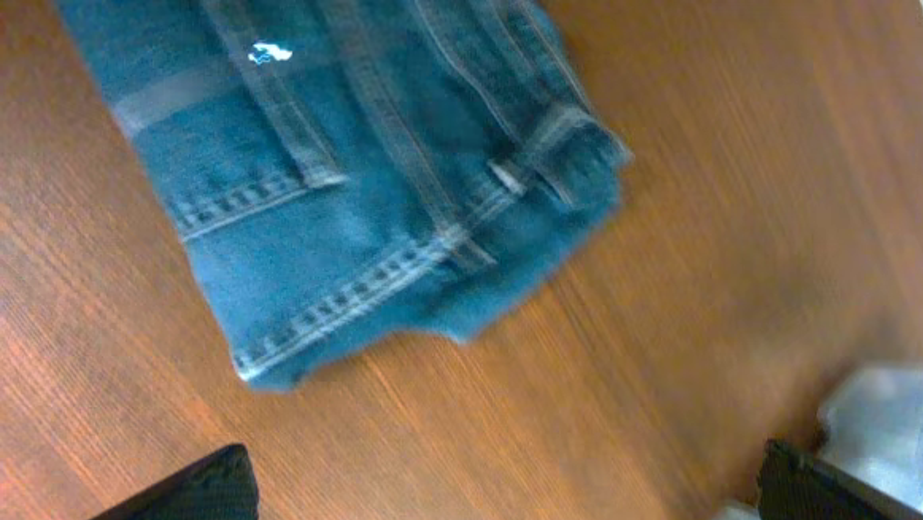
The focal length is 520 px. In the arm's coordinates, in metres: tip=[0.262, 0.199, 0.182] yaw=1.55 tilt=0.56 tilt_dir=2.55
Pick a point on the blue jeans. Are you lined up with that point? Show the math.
Blue jeans: pixel (366, 175)
Going straight down, the gripper lands at: (390, 353)
Error right in the image ≈ -0.019 m
Error up in the image ≈ 0.081 m
Image right, in the arm's axes = (cos(yaw), sin(yaw)) = (cos(1.55), sin(1.55)) = (0.021, 1.000)
Image up, in the arm's axes = (-sin(yaw), cos(yaw)) = (-1.000, 0.021)
Move = error right × image right + error up × image up = -0.019 × (0.021, 1.000) + 0.081 × (-1.000, 0.021) = (-0.081, -0.017) m
Goal = tip + move = (0.262, 0.199) + (-0.081, -0.017) = (0.181, 0.182) m
Length of the move = √((-0.081)² + (-0.017)²) = 0.083 m
Lined up (within 0.02 m)? 0.083 ≥ 0.02, so no
